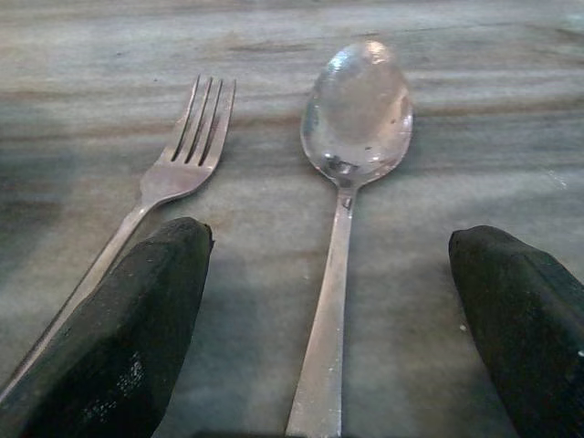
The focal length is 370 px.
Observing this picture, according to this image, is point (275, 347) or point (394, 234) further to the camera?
point (394, 234)

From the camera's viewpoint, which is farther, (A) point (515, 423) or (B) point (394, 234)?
(B) point (394, 234)

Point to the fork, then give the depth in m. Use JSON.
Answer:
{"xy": [173, 173], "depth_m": 0.127}

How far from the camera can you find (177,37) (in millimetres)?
206

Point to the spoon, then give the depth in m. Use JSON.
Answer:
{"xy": [351, 137], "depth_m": 0.129}

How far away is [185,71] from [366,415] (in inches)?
6.46

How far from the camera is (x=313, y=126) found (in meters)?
0.132

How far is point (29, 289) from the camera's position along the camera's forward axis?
9.9 cm

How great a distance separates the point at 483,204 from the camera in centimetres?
11.5

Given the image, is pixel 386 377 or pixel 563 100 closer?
pixel 386 377

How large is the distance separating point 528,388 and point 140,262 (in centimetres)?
7.6

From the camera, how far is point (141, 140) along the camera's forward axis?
0.466ft

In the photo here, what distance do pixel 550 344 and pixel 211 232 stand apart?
0.083 metres

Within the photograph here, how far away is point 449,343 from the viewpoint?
8.6 centimetres

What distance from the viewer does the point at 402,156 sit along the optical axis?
0.125 metres

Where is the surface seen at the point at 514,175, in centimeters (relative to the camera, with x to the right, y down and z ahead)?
(7.5, -1.3, 12.4)

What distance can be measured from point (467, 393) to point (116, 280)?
7.6cm

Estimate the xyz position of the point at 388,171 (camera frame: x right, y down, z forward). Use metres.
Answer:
(0.033, -0.015, 0.124)

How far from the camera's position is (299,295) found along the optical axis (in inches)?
3.77
